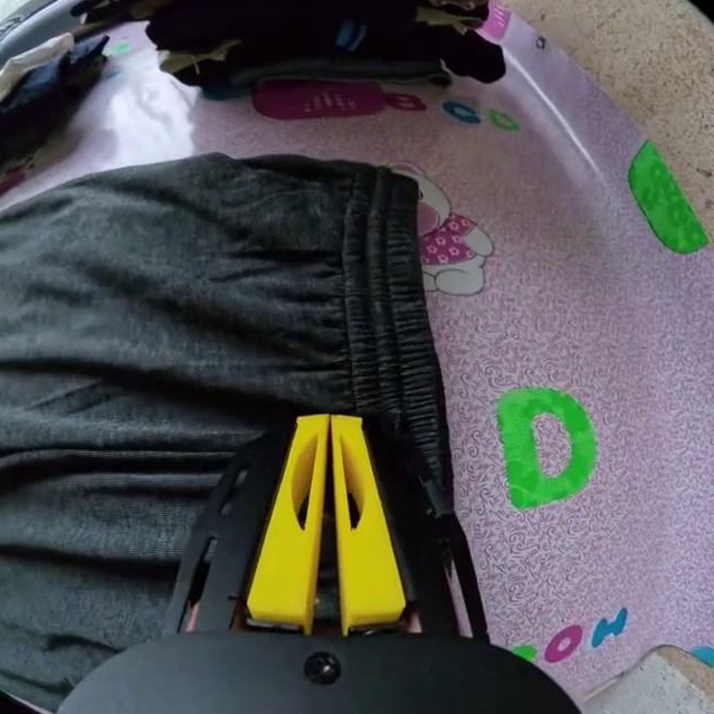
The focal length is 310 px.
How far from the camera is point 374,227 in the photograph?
215 mm

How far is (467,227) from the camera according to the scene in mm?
257

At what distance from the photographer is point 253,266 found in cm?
20.6

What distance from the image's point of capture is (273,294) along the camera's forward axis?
0.199 metres

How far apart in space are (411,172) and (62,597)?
0.453 meters

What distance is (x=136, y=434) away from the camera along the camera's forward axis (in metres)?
0.156

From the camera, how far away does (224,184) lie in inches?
8.48

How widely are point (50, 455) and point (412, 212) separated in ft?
1.023

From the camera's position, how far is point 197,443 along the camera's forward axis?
163 mm

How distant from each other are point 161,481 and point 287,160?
250 millimetres

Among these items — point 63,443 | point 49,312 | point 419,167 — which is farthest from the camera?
point 419,167

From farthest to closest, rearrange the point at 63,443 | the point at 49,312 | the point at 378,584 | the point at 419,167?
the point at 419,167, the point at 49,312, the point at 63,443, the point at 378,584

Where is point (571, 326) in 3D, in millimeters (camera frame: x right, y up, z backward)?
(187, 34, -244)

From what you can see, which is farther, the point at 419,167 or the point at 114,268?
the point at 419,167

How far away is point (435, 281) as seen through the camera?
0.235 meters

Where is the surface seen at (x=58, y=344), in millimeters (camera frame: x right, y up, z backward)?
(-219, 22, -169)

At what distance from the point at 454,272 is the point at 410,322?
0.075 meters

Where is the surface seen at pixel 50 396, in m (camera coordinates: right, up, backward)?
(-0.224, -0.016, -0.160)

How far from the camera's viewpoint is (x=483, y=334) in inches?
8.94

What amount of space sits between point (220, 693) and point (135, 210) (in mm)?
305

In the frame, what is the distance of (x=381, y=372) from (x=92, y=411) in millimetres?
195

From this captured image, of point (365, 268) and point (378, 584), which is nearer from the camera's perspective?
point (378, 584)
